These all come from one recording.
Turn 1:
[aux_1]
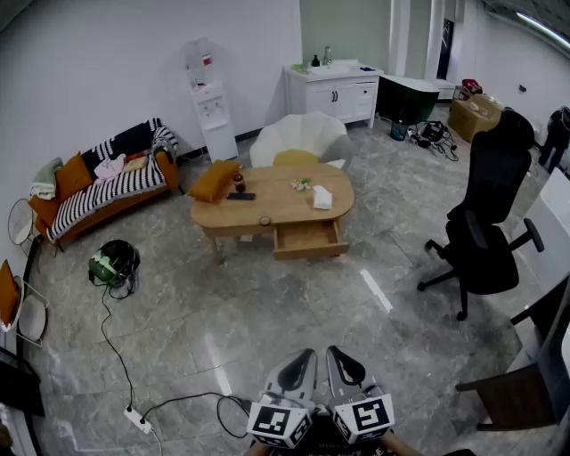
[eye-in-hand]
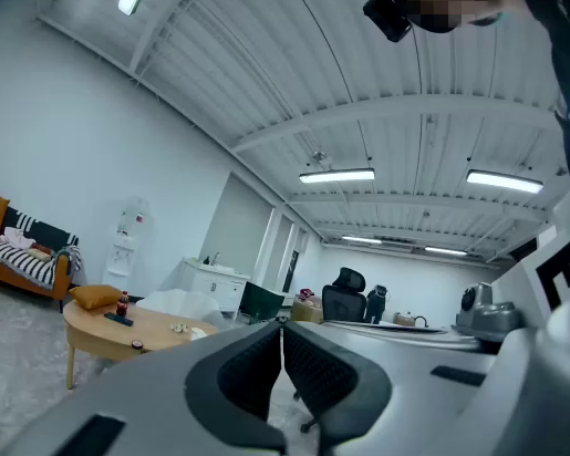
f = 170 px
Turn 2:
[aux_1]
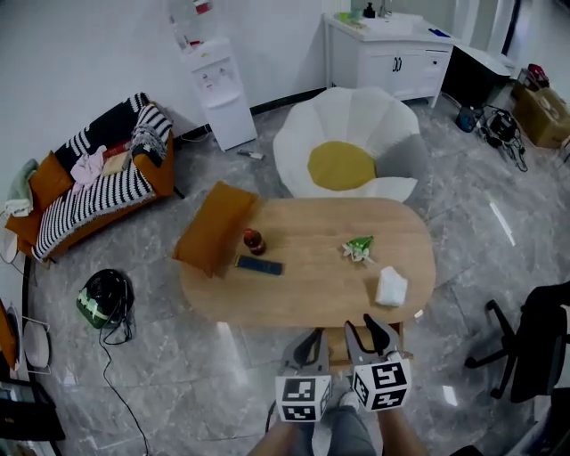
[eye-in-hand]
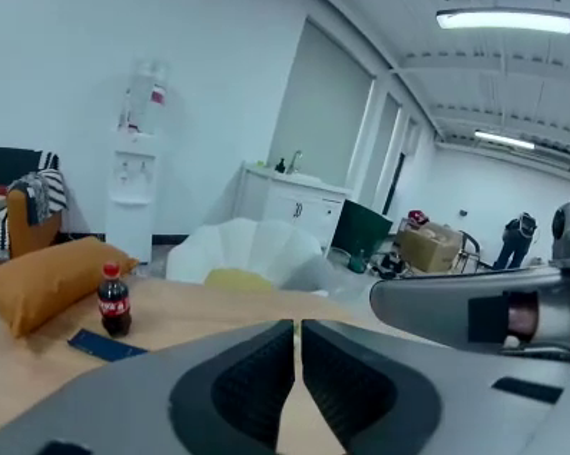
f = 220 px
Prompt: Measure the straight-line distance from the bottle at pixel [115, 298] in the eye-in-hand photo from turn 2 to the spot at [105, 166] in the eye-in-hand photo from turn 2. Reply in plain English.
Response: Close to 4.6 ft.

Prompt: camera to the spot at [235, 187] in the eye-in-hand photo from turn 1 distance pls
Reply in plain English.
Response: It's 10.1 ft away.

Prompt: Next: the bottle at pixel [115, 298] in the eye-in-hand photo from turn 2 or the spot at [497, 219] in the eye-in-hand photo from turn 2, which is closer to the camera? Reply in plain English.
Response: The bottle at pixel [115, 298] in the eye-in-hand photo from turn 2.

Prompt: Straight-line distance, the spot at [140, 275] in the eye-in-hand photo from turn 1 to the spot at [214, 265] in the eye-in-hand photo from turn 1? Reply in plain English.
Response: I'd say 3.7 ft.

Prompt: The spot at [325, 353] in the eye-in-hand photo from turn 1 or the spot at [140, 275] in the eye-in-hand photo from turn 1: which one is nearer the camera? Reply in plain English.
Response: The spot at [325, 353] in the eye-in-hand photo from turn 1, it seems.

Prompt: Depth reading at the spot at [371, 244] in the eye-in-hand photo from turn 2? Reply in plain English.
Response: Its depth is about 7.9 ft.

